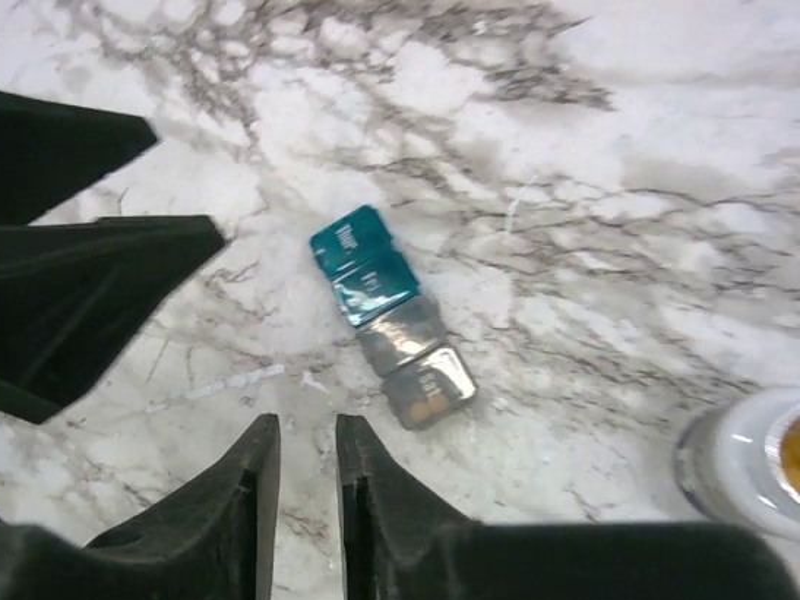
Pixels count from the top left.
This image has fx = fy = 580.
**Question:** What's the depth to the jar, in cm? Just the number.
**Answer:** 18.6

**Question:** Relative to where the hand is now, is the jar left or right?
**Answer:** right

